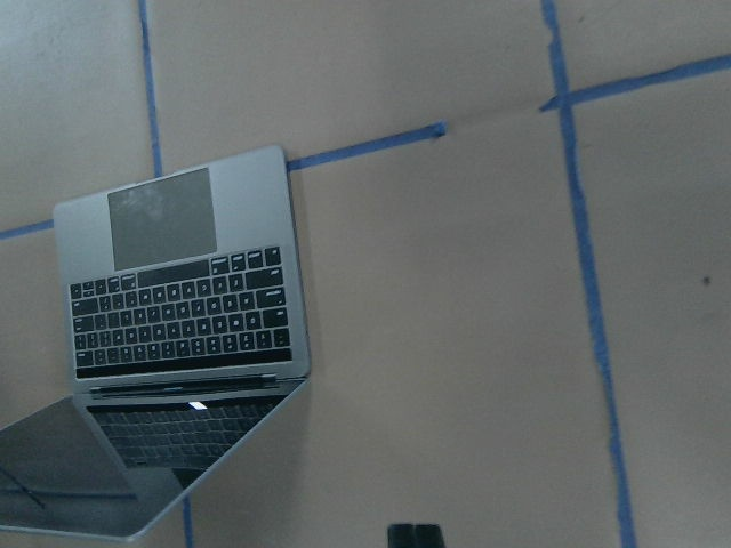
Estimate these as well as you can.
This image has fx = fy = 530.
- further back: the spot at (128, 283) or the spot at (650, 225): spot at (128, 283)
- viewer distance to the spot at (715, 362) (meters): 0.336
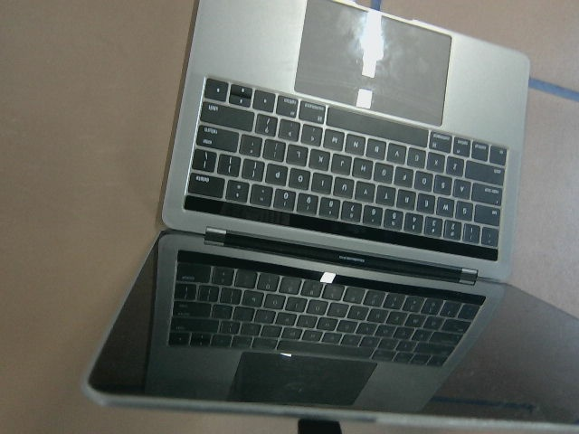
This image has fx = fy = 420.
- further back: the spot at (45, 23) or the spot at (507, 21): spot at (507, 21)
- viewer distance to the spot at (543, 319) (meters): 0.284
